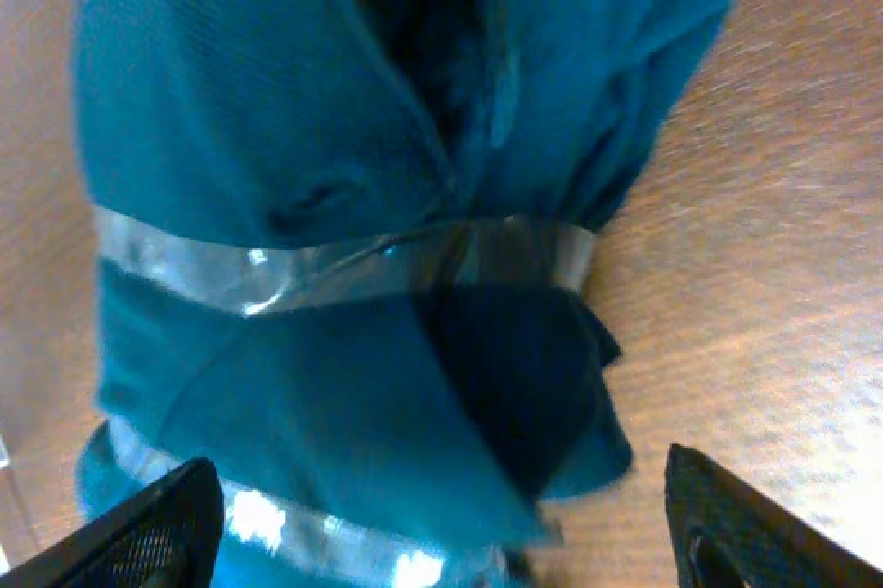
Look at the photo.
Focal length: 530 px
What is the depth value of the teal garment at pixel (437, 378)?
A. 1 inch
B. 3 inches
C. 2 inches
=> B.
Is the teal garment at pixel (437, 378) within 0.43 inches of the gripper's line of approach?
A. Yes
B. No
=> B.
